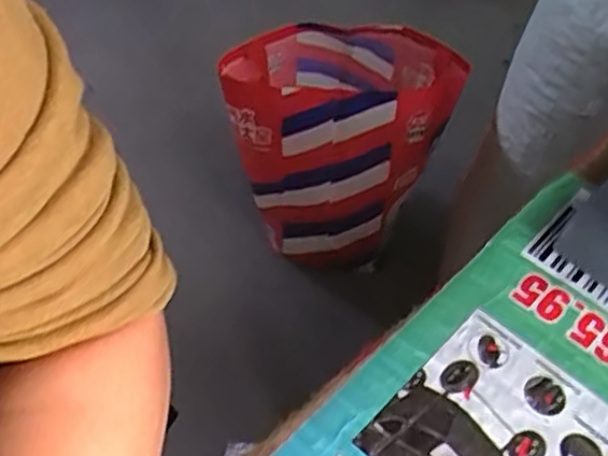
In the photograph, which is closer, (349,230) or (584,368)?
(584,368)

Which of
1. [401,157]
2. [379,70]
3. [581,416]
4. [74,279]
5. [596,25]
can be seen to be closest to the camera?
[74,279]

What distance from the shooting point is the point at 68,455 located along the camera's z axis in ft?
0.797

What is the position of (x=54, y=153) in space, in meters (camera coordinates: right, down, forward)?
(-0.081, -0.024, 0.234)

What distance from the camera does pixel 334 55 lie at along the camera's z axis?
4.014 feet

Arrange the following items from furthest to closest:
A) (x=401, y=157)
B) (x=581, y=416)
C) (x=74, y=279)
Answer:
1. (x=401, y=157)
2. (x=581, y=416)
3. (x=74, y=279)

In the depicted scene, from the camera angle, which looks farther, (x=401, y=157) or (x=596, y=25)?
(x=401, y=157)

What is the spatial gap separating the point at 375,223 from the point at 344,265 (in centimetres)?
10.1

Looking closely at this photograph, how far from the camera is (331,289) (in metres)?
1.283

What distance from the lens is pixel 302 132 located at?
113.6 centimetres

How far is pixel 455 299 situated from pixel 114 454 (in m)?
0.196

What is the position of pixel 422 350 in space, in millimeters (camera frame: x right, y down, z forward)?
(58, 60, 357)

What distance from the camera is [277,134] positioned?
3.678 feet

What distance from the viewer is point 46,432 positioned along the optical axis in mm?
246

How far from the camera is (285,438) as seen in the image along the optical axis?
323 mm

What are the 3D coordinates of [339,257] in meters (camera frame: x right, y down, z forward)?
(0.063, 0.052, 1.280)

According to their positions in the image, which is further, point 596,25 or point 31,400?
point 596,25

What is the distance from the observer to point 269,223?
1252 millimetres

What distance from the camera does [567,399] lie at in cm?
34.3

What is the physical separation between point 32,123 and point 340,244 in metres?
1.048

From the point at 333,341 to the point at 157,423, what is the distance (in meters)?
0.970
